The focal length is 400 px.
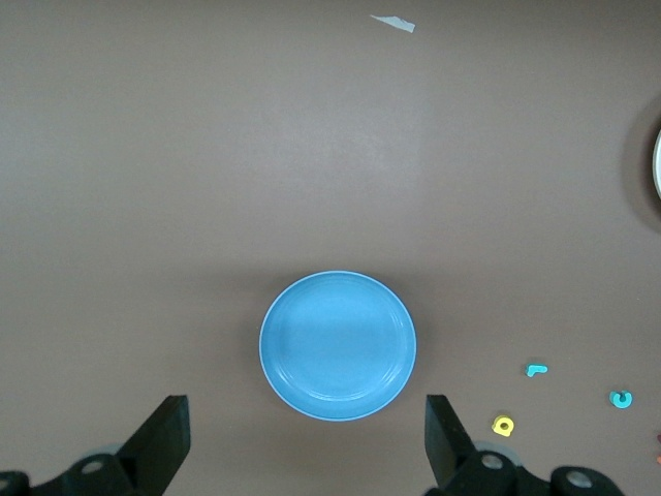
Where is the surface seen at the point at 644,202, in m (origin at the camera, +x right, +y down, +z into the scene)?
(0.392, -0.064, 0.499)

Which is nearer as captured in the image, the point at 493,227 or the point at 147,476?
the point at 147,476

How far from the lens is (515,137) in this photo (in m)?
0.491

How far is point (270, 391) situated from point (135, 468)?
44.5 centimetres

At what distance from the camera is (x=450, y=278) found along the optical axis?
515 millimetres

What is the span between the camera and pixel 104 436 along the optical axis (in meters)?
0.549

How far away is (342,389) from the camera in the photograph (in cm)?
52.9

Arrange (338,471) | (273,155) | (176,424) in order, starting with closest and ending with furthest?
(176,424) → (273,155) → (338,471)

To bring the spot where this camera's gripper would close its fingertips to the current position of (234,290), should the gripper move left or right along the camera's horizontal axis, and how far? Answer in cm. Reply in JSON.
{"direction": "left", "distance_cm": 11.8}

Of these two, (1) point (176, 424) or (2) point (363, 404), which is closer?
(1) point (176, 424)

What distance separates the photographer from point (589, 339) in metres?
0.523

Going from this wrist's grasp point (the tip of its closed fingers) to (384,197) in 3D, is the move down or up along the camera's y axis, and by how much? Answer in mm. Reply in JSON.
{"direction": "up", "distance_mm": 131}

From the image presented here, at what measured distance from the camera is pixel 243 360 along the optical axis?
1.747 feet

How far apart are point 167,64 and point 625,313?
66.1 cm

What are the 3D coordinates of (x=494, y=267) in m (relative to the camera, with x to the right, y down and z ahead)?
(0.206, 0.019, 0.513)

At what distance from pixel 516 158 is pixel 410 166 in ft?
0.435

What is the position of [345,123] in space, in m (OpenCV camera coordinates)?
(0.014, -0.159, 0.492)

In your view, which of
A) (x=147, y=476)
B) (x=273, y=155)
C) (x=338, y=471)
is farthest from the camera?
(x=338, y=471)

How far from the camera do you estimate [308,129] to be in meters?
0.493

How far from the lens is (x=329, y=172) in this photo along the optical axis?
0.500 metres

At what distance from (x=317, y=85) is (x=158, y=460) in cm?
45.2

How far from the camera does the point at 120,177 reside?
19.78 inches

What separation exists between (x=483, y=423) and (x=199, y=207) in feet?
1.554

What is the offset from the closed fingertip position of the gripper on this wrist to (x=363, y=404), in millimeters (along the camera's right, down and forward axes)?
(49, 136, 357)

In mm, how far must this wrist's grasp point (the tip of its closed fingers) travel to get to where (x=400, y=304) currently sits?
341

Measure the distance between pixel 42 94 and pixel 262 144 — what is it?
278mm

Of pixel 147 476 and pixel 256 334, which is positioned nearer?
pixel 147 476
